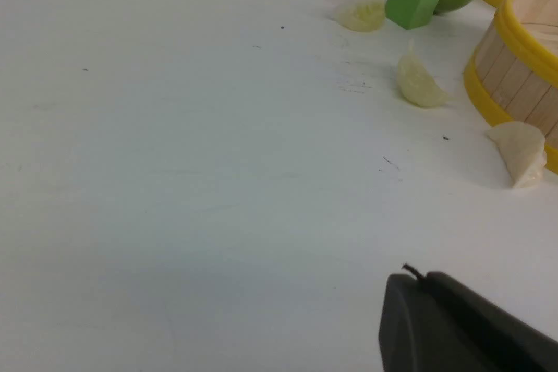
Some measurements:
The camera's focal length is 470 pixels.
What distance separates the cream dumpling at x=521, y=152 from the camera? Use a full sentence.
The cream dumpling at x=521, y=152 lies at roughly 33.0 centimeters from the camera.
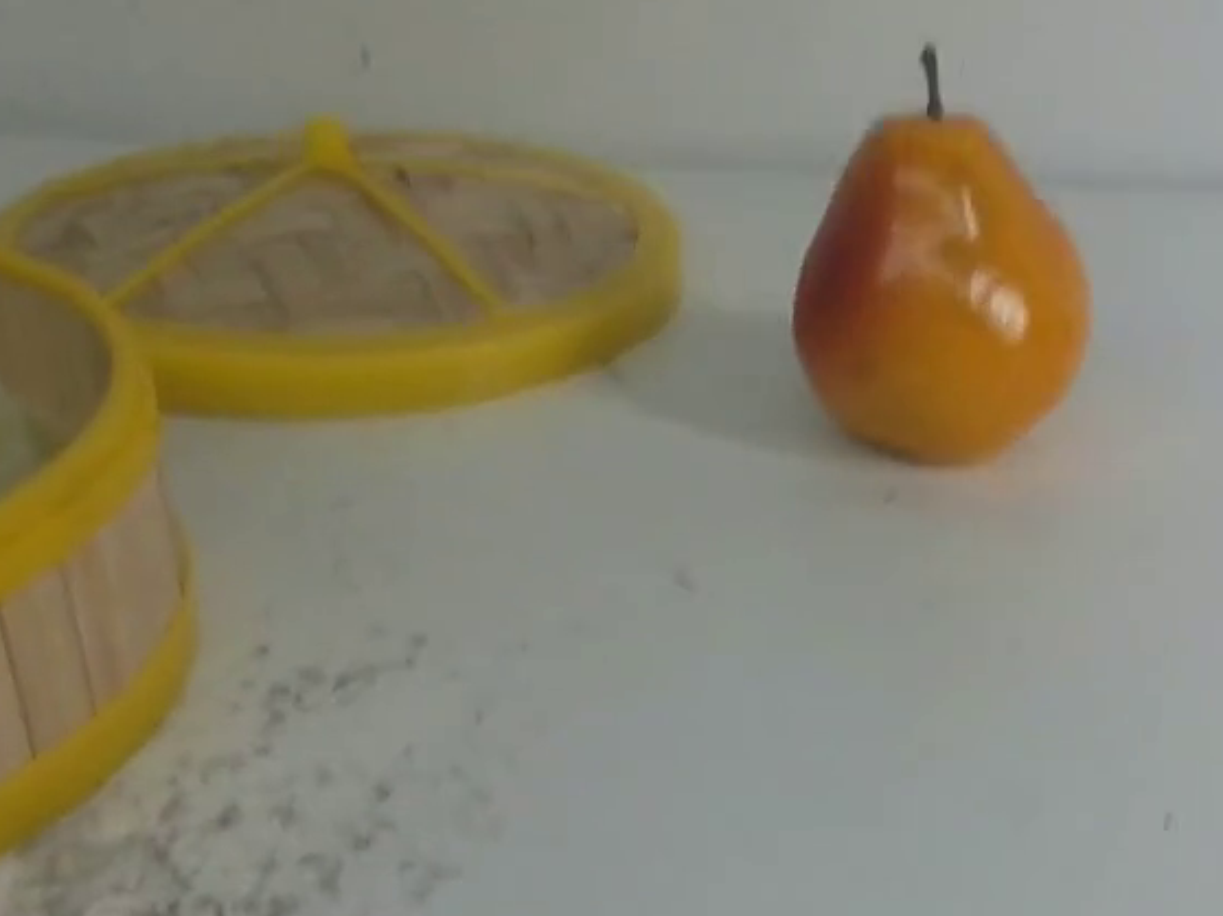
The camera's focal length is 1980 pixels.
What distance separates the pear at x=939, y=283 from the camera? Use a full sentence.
The pear at x=939, y=283 lies at roughly 48.4 centimeters from the camera.
